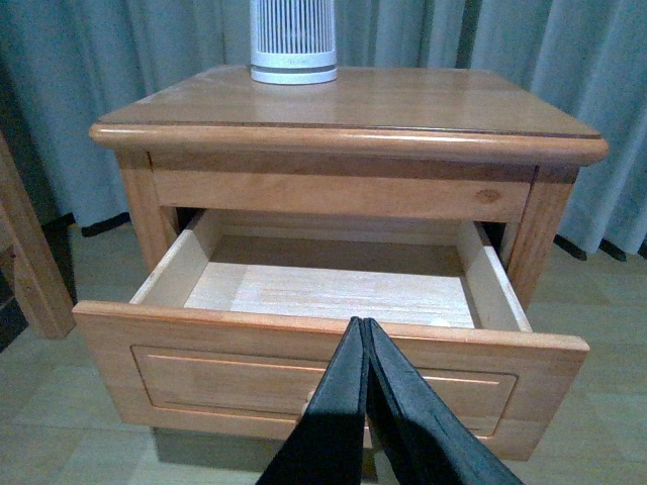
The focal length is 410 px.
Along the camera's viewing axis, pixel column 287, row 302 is 0.49 meters out.
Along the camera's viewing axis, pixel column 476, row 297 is 0.47 meters out.
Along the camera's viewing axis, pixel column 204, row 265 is 0.54 meters out.
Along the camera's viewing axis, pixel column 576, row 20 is 0.85 meters out.
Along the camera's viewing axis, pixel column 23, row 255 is 0.71 meters out.
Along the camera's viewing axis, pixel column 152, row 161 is 0.41 meters out.
